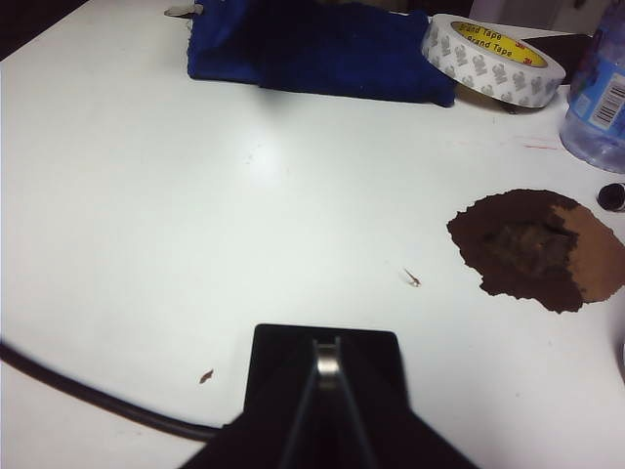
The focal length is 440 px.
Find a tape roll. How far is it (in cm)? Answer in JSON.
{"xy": [502, 67], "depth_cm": 33.8}
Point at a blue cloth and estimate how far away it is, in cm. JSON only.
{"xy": [350, 49], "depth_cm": 38.6}
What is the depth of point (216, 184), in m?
0.258
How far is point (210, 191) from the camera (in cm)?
25.3
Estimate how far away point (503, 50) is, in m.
0.417
